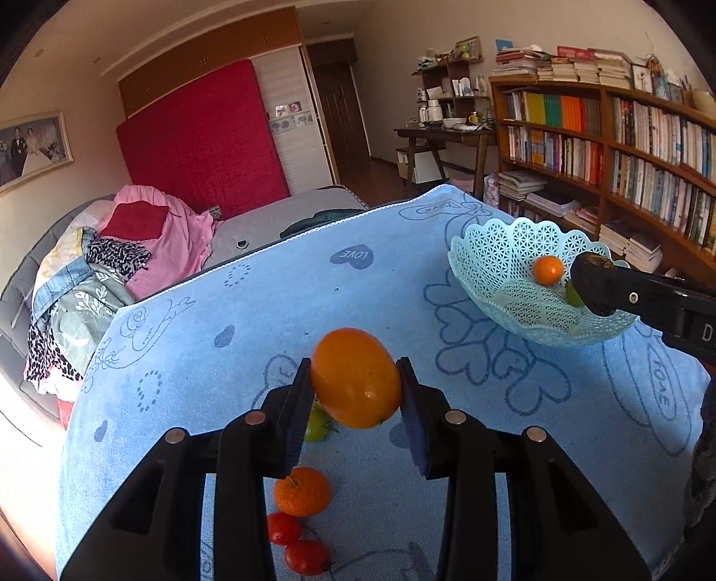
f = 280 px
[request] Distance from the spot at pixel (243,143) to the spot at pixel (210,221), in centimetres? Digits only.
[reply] 115.3
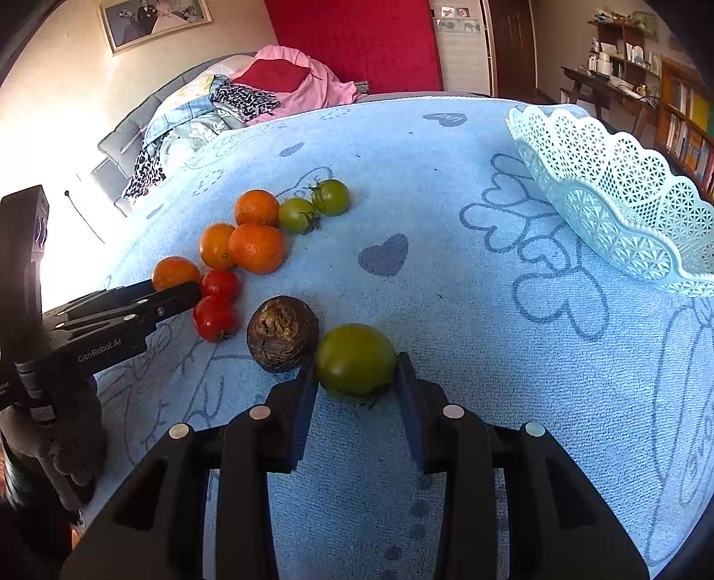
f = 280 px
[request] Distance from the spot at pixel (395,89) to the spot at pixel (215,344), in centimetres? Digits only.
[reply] 308.6
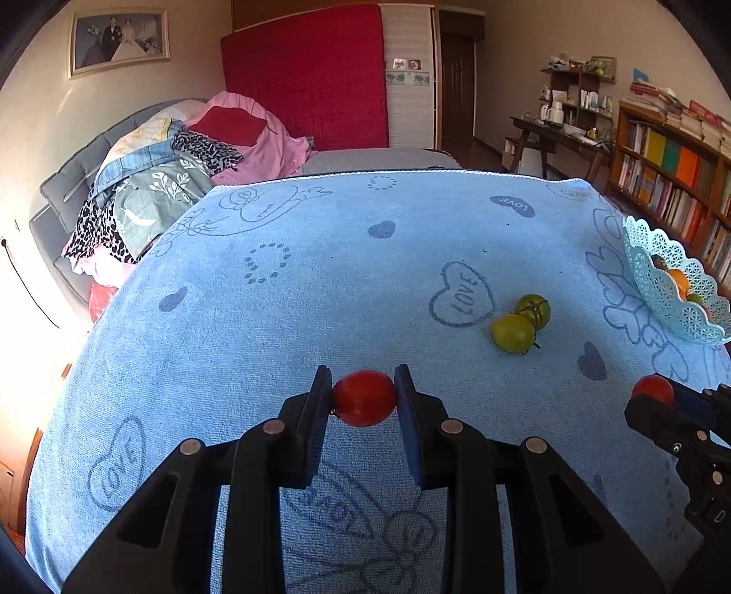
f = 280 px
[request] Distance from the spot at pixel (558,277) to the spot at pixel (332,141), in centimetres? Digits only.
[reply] 292.6
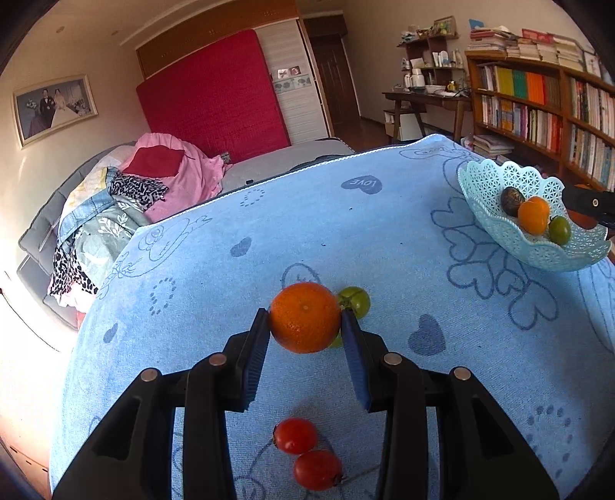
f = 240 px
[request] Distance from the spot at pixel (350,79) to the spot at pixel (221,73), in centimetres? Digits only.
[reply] 333.2
